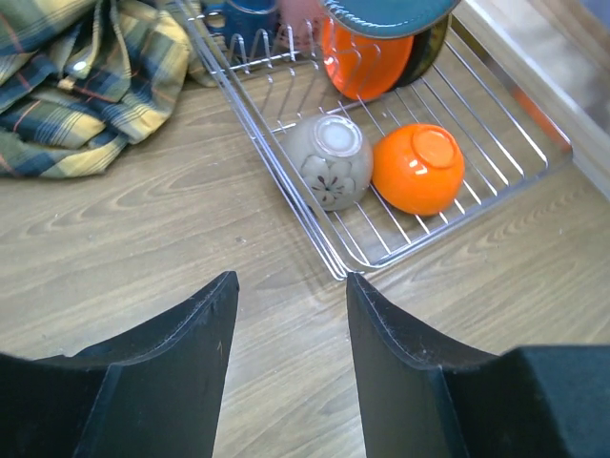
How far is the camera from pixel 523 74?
570 millimetres

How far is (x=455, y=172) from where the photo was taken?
0.418 m

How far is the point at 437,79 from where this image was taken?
58.2 cm

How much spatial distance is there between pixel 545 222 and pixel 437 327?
9.30 inches

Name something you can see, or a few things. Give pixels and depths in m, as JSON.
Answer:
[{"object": "bench", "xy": [143, 258], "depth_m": 0.381}, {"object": "beige bowl", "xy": [327, 160], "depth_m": 0.372}, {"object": "orange bowl", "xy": [417, 167], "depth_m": 0.406}, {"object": "dish rack", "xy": [496, 143], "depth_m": 0.551}]

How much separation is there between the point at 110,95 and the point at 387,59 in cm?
32.1

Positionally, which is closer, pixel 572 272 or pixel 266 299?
pixel 266 299

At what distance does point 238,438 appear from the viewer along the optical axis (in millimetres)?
333

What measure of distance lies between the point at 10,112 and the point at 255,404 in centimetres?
39.1

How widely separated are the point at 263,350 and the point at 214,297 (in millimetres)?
272

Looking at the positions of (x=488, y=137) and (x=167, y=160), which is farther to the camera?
(x=488, y=137)

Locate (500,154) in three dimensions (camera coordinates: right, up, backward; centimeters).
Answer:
(28.4, 11.6, -54.4)

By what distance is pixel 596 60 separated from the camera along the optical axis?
2.205 feet

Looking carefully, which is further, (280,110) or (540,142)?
(540,142)

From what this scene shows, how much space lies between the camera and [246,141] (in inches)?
18.23

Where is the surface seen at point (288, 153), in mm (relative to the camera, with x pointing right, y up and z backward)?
(-20, 83, -384)

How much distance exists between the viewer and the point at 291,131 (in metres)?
0.391

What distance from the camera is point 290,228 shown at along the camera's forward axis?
42.7 cm
